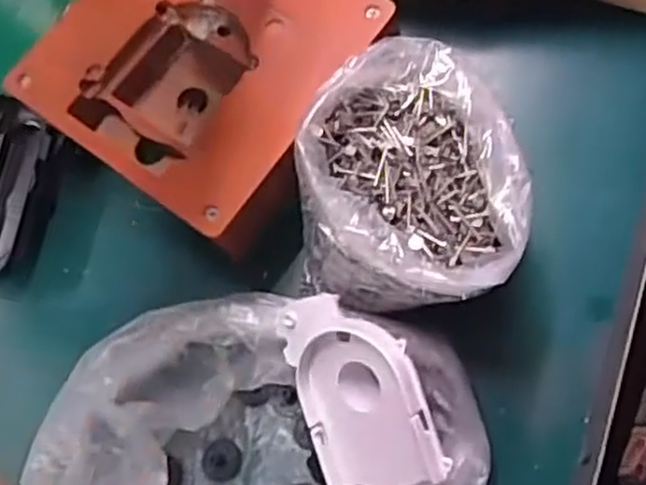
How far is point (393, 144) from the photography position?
13.38 inches

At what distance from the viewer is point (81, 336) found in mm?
456

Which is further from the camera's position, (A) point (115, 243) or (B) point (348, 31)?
(A) point (115, 243)

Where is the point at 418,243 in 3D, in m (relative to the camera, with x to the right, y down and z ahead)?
(0.042, 0.000, 0.320)

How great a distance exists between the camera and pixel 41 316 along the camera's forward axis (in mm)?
450

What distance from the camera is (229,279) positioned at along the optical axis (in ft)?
1.526

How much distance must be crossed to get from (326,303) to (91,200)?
0.560 feet

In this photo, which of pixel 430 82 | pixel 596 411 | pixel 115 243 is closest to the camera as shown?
pixel 430 82

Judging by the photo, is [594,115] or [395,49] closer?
[395,49]

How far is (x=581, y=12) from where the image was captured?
0.418 meters

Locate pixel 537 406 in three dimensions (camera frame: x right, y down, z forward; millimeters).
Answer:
(109, 82, 375)

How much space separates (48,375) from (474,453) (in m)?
0.245

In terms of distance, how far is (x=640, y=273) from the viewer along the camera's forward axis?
1.252 feet

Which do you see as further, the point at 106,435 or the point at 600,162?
the point at 600,162

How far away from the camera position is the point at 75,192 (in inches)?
17.56

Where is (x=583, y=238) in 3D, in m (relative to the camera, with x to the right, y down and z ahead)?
(0.143, -0.002, 0.396)

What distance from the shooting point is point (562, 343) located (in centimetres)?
38.1

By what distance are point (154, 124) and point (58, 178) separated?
0.079 meters

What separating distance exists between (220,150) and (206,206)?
0.097 feet

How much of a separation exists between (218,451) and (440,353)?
12.7 cm

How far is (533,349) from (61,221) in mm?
275

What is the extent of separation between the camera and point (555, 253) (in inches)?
15.67

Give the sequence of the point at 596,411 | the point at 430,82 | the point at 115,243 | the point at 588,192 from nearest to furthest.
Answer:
the point at 430,82 < the point at 596,411 < the point at 588,192 < the point at 115,243
